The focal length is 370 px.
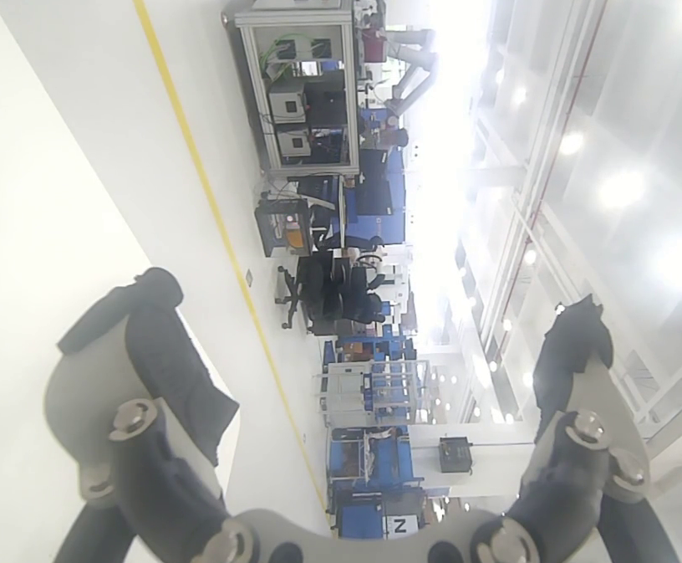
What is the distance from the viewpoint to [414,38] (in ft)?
11.827

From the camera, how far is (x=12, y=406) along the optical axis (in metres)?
0.374

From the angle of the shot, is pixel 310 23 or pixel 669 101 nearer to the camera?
pixel 310 23

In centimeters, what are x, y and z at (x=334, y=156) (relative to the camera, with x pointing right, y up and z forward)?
(-3.4, 115.4, 355.5)

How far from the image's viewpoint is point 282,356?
3.890 m

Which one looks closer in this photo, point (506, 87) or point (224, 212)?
point (224, 212)

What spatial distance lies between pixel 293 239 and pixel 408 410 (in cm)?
400.3

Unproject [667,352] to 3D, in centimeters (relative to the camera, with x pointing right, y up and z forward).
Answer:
(384.6, -83.9, 399.0)

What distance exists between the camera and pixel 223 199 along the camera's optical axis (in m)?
2.704

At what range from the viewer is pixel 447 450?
6.246 meters

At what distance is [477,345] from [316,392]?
10.610ft

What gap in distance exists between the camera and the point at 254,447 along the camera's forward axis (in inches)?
122.06

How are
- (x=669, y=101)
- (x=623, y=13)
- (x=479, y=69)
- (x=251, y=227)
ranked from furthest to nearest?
(x=479, y=69), (x=623, y=13), (x=669, y=101), (x=251, y=227)

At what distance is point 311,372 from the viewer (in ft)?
17.085

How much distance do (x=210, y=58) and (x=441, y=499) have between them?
6.815 meters

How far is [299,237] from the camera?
356.3 centimetres

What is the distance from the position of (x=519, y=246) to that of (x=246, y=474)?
5.444m

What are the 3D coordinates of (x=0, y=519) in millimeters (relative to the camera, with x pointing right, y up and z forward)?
(-301, -213, 356)

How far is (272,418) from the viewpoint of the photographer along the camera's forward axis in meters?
3.538

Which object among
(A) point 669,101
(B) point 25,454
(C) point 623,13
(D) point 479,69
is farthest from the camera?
(D) point 479,69

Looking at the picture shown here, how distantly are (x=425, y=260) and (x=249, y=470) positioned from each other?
4531 mm

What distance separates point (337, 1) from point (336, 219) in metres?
1.751

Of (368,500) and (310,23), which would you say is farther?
(368,500)
